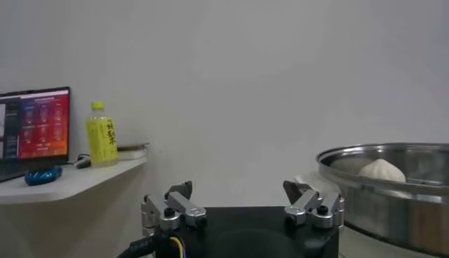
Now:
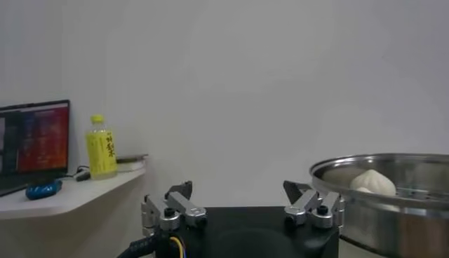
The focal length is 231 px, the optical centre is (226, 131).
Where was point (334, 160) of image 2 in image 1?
[343, 149]
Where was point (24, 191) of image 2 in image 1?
[23, 177]
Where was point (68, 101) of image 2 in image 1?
[68, 88]
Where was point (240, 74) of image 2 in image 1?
[245, 61]
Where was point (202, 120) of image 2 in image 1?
[205, 109]
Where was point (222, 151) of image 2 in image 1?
[224, 141]
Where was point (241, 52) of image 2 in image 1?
[246, 39]
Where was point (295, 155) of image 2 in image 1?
[299, 146]
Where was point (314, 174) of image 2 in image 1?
[322, 162]
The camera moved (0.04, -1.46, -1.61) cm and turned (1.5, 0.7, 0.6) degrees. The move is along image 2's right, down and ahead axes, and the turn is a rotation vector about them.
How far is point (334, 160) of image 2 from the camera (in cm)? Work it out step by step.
In image 1: (343, 149)
Lens distortion: small
With the camera's turn undone = (343, 149) rotated by (-1.5, -0.7, -0.6) degrees = (340, 154)
Parallax in x = 340 - 334 = 6 px, too small to triangulate
Estimated depth ≈ 47.7 cm
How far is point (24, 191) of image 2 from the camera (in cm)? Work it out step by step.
In image 1: (23, 177)
Lens distortion: small
With the camera's turn undone = (23, 177) rotated by (-1.5, -0.7, -0.6) degrees = (17, 186)
Parallax in x = 17 - 24 = -7 px, too small to triangulate
Estimated depth ≈ 54.7 cm
